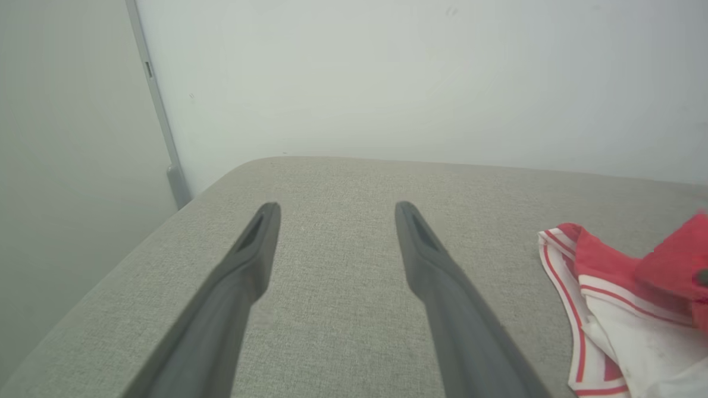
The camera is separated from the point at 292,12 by 59.5 centimetres.
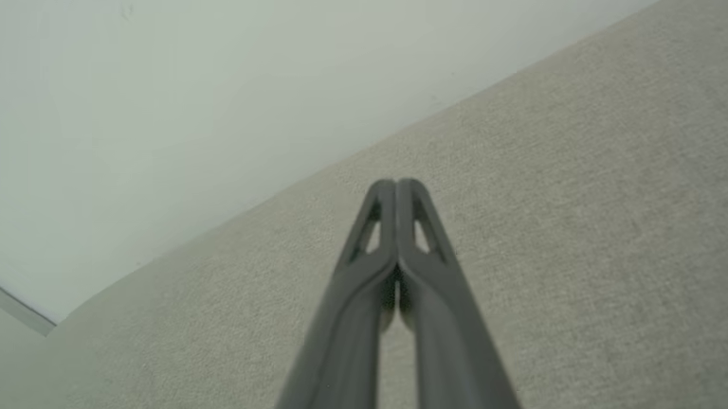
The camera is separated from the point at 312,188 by 47.7 centimetres.
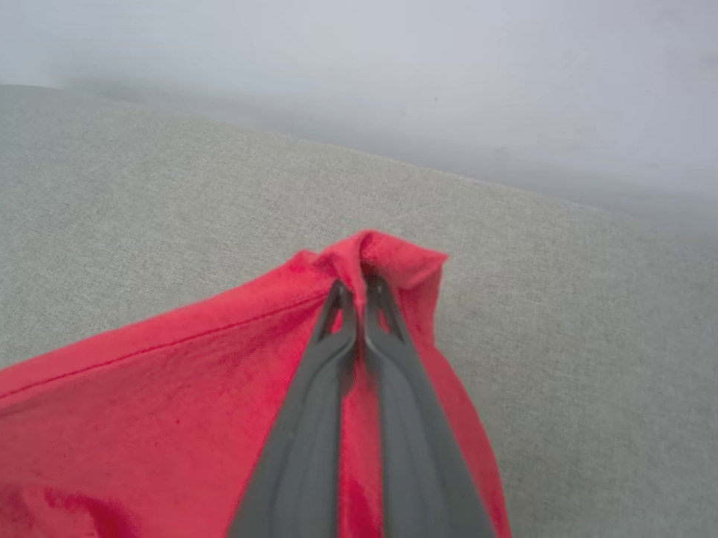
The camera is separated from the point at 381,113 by 46.2 centimetres.
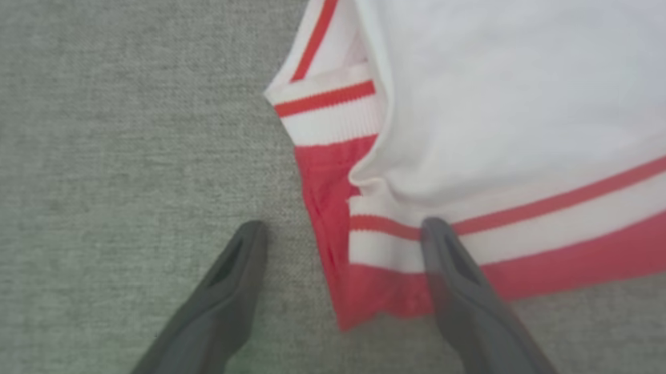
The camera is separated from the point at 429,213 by 10.2 centimetres.
